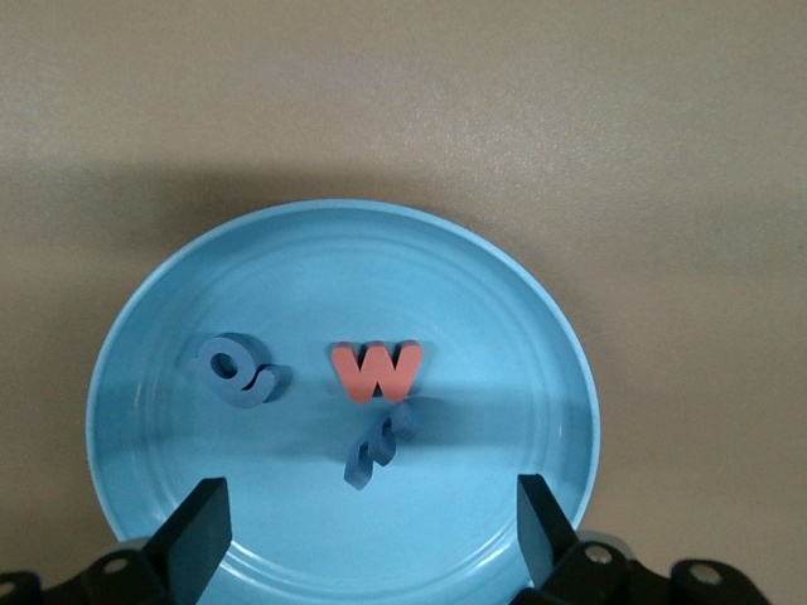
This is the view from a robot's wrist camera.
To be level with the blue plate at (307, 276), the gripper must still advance 35 millimetres.
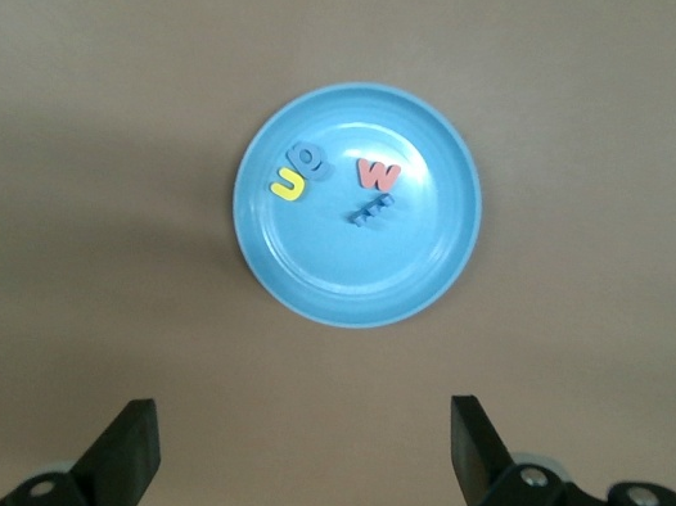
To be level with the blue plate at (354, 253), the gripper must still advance 265 millimetres.
